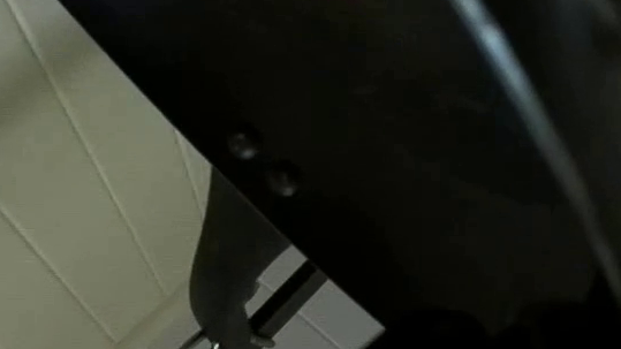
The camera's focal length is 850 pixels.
How far from the camera would you say pixel column 32, row 332 is? Tell me briefly.
Answer: Around 93.0 centimeters.
How far from the camera would you say pixel column 171, row 168 is? Tell me briefly.
Answer: Around 91.0 centimeters.
How far from the camera would you say pixel column 158, row 192 is? Tell me briefly.
Answer: Around 92.4 centimeters.
How far from the camera would you say pixel column 68, row 70 is? Tell me briefly.
Answer: Around 67.4 centimeters.
How far from the camera would you say pixel column 62, row 81 is? Tell me briefly.
Answer: Around 67.8 centimeters.
How far from the camera would you say pixel column 111, row 260 is? Tell me briefly.
Answer: Around 95.2 centimeters.
How much distance separates the camera from pixel column 44, row 198? Tell me briefly.
Answer: Looks like 77.0 centimeters.
